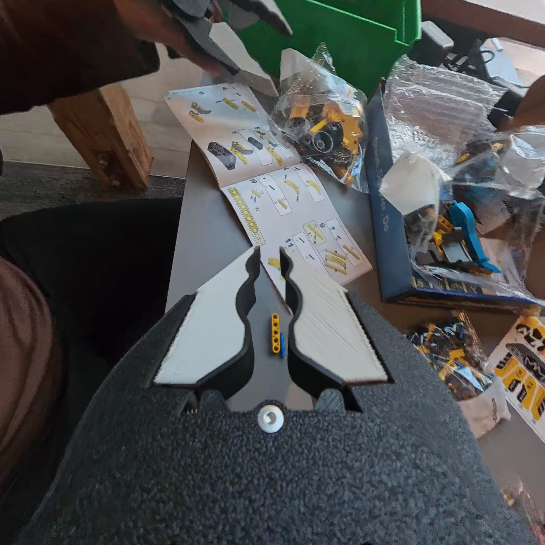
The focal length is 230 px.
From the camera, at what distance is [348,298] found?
94 mm

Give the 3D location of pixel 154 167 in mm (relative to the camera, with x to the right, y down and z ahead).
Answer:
(-565, -500, 1093)

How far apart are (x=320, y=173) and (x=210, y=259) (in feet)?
0.67

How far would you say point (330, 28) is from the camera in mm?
318

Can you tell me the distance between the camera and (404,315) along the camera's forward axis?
27.9 cm

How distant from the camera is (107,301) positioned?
339mm

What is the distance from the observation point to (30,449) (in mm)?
236

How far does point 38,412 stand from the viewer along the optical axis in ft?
0.78

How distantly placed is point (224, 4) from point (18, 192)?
1.21 m

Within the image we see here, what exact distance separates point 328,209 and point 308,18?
26.5cm

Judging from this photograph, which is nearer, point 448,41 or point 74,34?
point 74,34

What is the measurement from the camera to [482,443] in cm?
24.2

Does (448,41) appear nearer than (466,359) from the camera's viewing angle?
No

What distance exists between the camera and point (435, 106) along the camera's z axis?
0.34 m

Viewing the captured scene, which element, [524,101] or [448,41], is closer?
[524,101]

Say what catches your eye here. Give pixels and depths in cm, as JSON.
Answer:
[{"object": "wooden leg", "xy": [103, 138], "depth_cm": 80.1}, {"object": "small yellow beam", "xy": [275, 336], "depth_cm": 23.8}, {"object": "blue box", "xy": [383, 224], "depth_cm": 28.9}, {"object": "grey table", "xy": [206, 224], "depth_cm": 27.7}, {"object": "open instruction booklet", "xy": [265, 188], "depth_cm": 29.5}, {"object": "sticker sheet", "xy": [522, 368], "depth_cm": 27.9}]

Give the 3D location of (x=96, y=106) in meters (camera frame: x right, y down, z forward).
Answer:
(-0.542, -0.512, 0.703)

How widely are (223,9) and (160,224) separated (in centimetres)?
30.1
